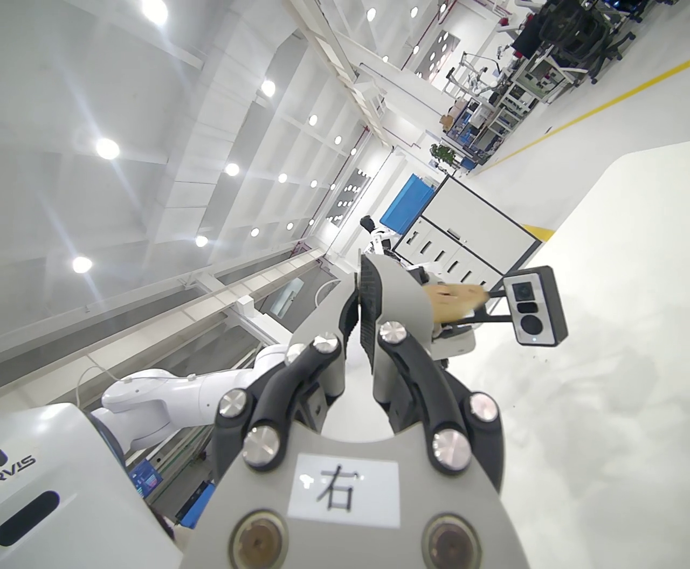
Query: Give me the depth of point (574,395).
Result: Close to 0.254 meters.
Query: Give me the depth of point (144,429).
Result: Close to 0.474 meters.
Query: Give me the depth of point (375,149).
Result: Close to 7.270 meters.
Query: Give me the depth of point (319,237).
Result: Close to 7.742 meters.
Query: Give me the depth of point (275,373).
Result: Close to 0.089 meters.
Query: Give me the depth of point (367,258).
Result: Close to 0.138 meters.
